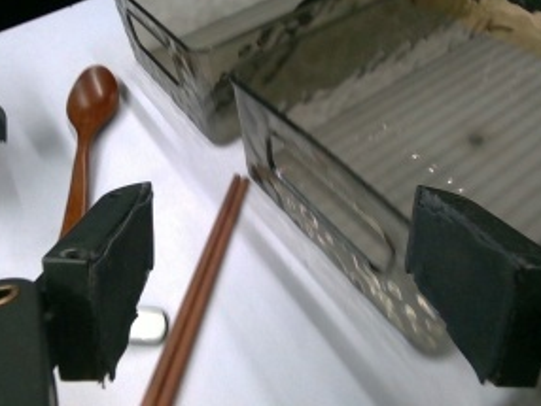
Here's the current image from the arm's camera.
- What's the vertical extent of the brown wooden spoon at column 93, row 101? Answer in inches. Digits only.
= 0.9
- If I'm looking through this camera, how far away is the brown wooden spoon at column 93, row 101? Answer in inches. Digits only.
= 12.3
